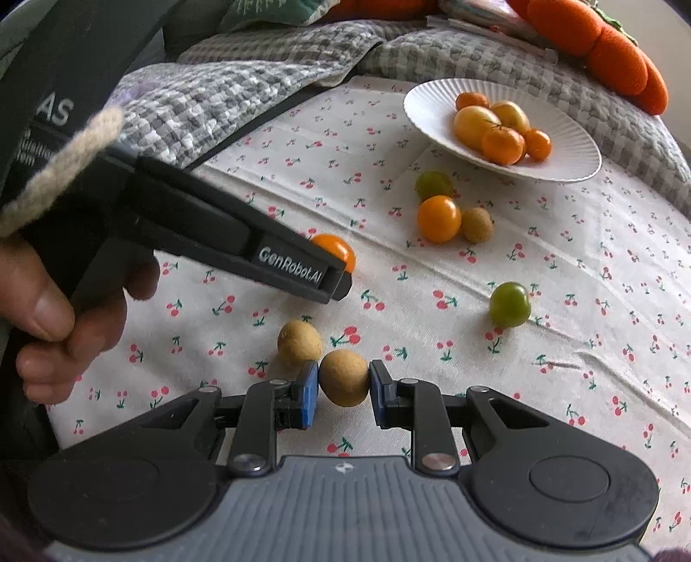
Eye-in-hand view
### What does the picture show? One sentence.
A black gripper holds a small brown round fruit over a cherry-patterned cloth, with more small fruits and a white plate of fruit beyond it.

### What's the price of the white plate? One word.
Unknown

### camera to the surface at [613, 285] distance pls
0.191 meters

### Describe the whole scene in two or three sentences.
Small round orange, green and brown fruits are scattered on a white cloth printed with red cherries, and a white plate holds several more. A black gripper in the foreground grasps a brown fruit, while a hand holds a black device at the left. Checkered fabric and plush orange items are in the background.

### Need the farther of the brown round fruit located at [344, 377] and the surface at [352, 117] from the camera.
The surface at [352, 117]

